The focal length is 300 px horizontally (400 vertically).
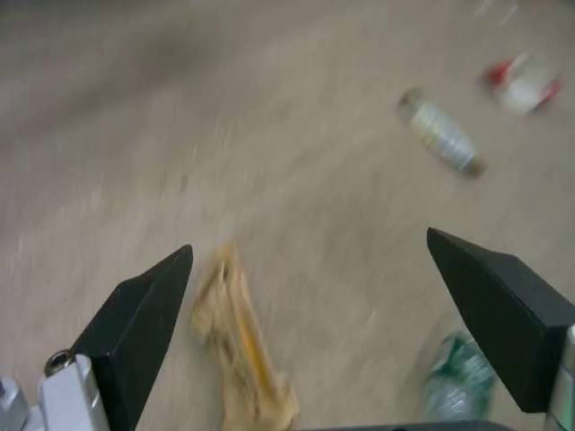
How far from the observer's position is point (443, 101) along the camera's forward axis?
2.297ft

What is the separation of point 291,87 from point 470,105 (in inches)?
17.02

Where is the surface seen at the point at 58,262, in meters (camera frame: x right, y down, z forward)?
(-0.302, 0.049, 0.386)

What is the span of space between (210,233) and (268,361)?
17.4 cm

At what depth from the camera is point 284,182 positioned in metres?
0.503

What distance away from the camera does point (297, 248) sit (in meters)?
0.438

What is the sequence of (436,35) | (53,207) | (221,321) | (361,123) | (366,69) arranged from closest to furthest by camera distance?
(221,321) → (53,207) → (361,123) → (366,69) → (436,35)

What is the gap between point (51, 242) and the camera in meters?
0.400

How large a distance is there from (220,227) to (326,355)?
0.673ft

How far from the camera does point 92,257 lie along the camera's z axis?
395 mm

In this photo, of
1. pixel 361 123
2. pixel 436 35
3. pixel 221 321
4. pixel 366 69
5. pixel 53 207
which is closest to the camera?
pixel 221 321

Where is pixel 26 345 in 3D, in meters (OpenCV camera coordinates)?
(-0.296, 0.112, 0.331)

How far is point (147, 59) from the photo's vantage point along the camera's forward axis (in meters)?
0.659

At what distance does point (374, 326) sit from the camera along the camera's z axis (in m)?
0.387

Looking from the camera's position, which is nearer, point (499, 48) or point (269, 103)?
point (269, 103)

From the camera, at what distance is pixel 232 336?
341mm

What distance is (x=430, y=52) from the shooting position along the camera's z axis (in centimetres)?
82.6

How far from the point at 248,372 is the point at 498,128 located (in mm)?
682

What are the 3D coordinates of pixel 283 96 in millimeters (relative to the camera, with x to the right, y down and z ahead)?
(-9, -191, 640)

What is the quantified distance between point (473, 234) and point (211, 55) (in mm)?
618

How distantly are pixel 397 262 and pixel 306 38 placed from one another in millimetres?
554

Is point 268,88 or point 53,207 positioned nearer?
point 53,207

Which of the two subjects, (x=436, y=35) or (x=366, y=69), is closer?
(x=366, y=69)
